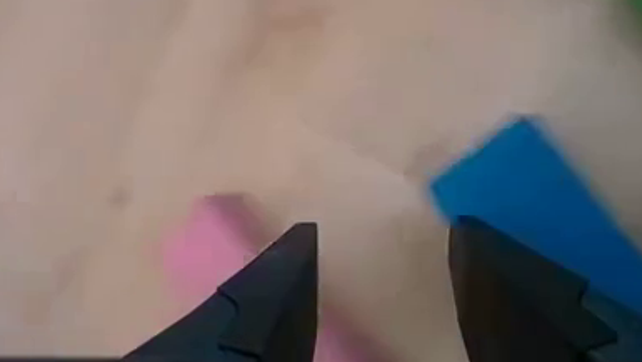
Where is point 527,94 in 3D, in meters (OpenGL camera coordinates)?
(0.052, 0.022, -0.134)

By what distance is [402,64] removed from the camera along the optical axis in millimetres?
145

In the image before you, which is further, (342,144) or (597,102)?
(342,144)

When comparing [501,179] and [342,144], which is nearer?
[501,179]

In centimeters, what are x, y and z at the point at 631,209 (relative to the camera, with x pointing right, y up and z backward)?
(7.3, -0.7, -12.6)

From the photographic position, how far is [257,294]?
7.6 cm

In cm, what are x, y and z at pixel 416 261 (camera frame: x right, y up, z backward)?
(2.5, -2.1, -14.3)

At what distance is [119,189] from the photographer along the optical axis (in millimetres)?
175

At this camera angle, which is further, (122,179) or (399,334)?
(122,179)

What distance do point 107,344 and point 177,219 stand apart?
0.158 ft

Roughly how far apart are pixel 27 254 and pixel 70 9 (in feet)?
0.281

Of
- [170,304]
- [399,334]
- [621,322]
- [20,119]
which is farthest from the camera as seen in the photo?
[20,119]

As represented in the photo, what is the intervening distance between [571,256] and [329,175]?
65 mm

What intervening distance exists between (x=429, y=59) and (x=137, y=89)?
9.3cm

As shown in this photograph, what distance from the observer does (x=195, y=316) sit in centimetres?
7.1

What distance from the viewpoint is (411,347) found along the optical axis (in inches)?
5.65

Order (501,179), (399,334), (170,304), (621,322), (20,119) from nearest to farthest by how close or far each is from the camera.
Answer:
(621,322) < (501,179) < (399,334) < (170,304) < (20,119)

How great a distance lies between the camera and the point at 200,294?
164 mm

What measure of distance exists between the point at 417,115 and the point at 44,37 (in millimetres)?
134

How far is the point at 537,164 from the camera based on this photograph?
0.120 metres

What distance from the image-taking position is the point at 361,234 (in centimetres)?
14.8

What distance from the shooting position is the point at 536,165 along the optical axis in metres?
0.120
